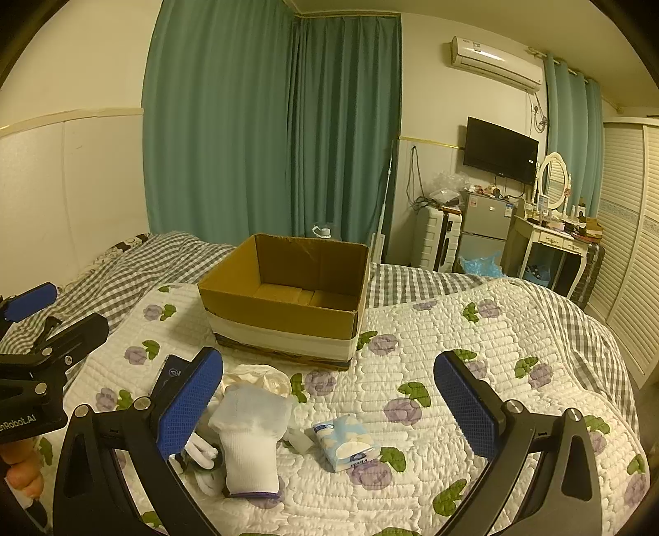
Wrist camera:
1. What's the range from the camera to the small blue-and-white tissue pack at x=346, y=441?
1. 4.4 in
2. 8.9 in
2
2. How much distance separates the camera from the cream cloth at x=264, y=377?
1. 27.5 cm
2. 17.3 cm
1
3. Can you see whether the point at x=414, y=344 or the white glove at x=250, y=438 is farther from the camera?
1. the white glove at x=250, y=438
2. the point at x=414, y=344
2
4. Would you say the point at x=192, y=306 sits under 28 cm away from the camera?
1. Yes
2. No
2
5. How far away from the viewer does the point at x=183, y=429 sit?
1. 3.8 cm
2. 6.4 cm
2
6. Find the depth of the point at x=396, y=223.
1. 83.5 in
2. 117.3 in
1
